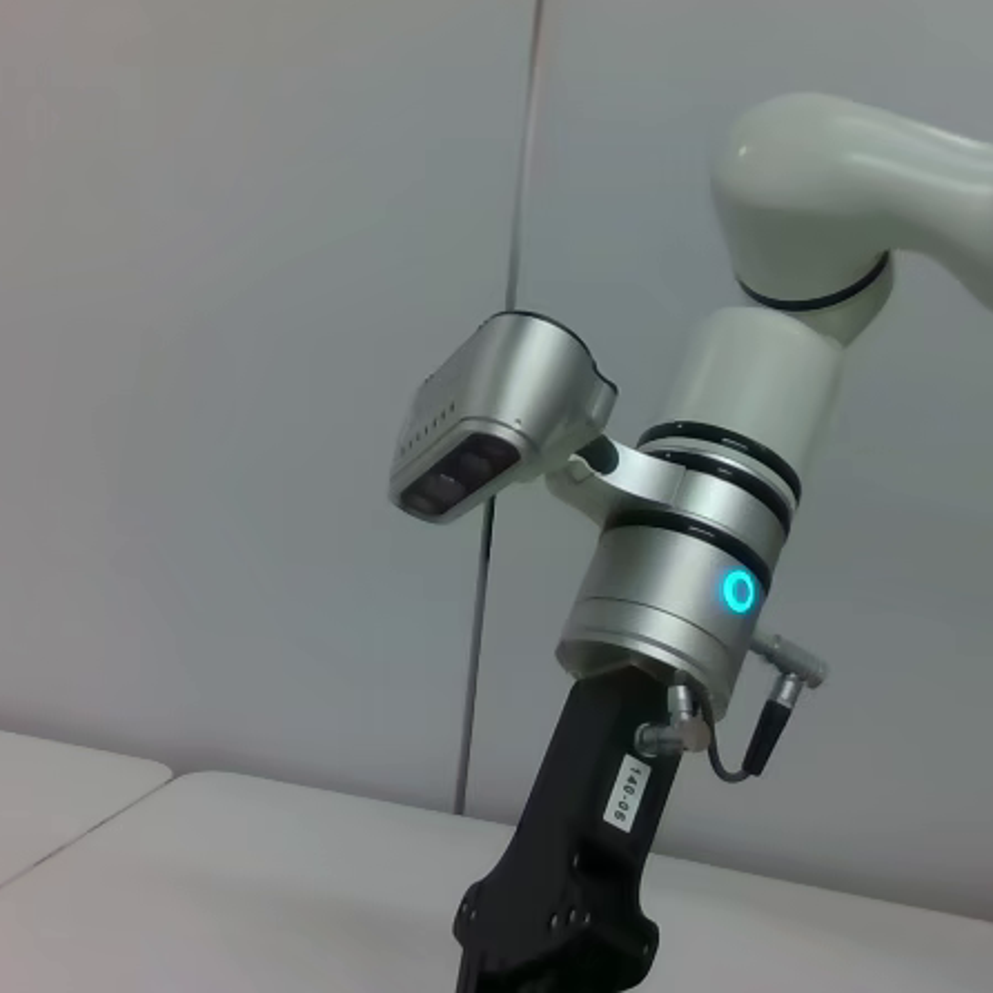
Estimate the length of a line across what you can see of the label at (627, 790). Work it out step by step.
True size ≈ 2.3 cm
Edge pixels: (615, 826), (638, 763)
Size in the image = √((638 − 615)² + (826 − 763)²) = 67 px
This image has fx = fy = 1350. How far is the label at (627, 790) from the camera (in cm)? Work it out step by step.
Distance = focal length × true size ÷ size in the image = 1350 × 2.3 ÷ 67 = 46.3 cm
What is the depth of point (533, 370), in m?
0.475
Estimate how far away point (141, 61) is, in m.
0.884
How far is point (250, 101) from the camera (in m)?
0.866
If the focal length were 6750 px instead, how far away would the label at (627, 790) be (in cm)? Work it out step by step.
Distance = focal length × true size ÷ size in the image = 6750 × 2.3 ÷ 67 = 231.7 cm
